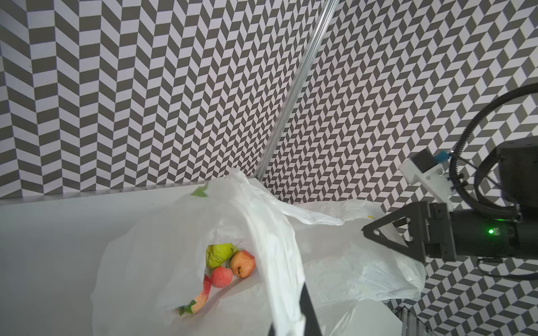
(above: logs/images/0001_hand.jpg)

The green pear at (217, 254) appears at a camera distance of 0.401 m.
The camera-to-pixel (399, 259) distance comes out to 0.255 m.
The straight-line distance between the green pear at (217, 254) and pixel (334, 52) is 0.690 m.
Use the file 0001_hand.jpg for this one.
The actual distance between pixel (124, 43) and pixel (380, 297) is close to 0.589 m.
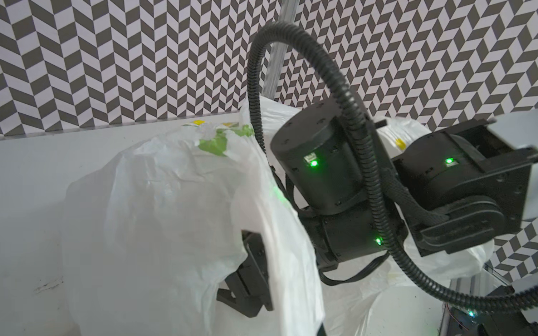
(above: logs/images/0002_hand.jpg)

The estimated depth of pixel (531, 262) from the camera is 0.476 m.
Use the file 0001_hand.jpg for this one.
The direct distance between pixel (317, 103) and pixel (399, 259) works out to 0.581 m.
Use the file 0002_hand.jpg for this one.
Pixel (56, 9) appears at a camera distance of 0.442 m.
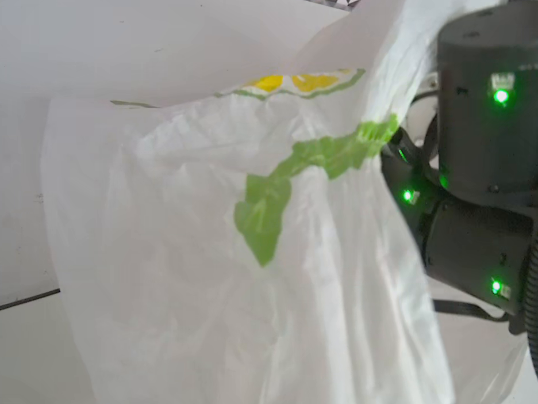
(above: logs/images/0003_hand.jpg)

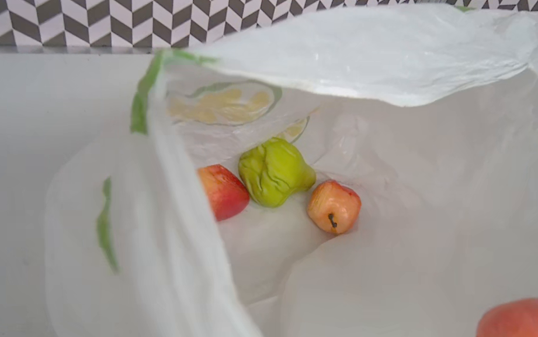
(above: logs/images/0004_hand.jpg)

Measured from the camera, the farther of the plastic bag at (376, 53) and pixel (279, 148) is pixel (279, 148).
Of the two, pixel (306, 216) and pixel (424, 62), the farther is pixel (306, 216).
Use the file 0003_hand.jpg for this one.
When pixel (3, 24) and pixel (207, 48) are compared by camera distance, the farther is pixel (207, 48).
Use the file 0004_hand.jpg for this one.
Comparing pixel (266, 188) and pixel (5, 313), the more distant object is pixel (266, 188).
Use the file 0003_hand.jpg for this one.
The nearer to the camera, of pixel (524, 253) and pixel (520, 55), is pixel (520, 55).
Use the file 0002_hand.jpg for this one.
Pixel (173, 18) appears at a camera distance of 0.557 m.
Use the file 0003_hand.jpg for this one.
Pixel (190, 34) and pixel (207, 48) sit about 0.022 m from each other.
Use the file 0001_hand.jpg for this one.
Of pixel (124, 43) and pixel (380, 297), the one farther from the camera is pixel (124, 43).
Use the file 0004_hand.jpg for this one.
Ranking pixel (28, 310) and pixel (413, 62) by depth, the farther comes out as pixel (28, 310).
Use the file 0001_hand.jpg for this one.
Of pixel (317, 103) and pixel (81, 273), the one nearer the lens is pixel (81, 273).
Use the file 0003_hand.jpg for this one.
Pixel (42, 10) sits 0.412 m from the camera.
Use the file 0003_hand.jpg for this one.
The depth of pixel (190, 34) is 0.477 m.
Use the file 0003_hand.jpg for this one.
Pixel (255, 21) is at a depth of 0.540 m.
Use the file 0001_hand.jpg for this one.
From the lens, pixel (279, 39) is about 0.583 m away.
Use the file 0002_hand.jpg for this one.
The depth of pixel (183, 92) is 0.650 m.
